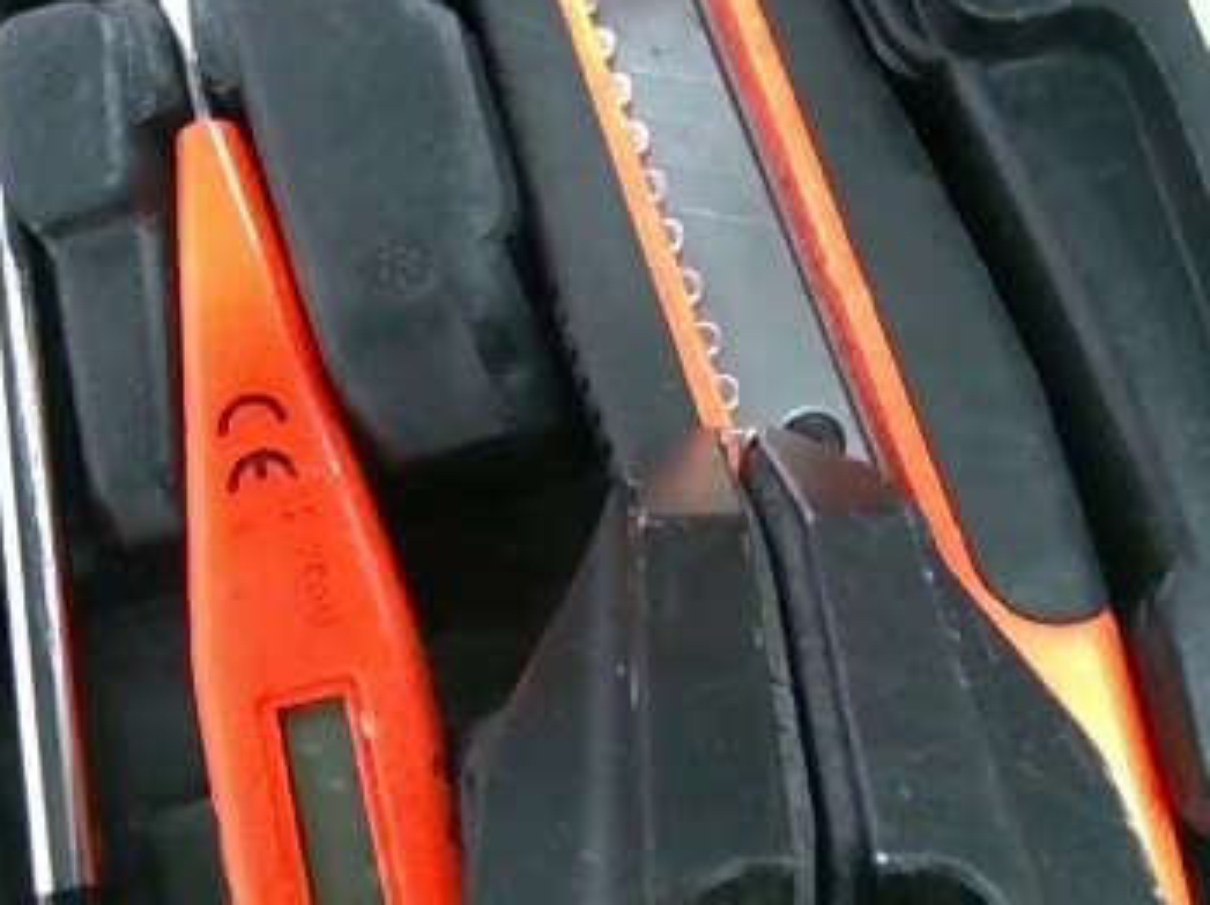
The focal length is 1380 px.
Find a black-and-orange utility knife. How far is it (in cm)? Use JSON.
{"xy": [698, 164], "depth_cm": 11.6}
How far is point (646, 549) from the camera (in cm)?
8.0
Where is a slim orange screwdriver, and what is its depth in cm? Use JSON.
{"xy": [299, 716], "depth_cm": 10.4}
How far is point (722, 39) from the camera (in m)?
0.119
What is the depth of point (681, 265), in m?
0.114
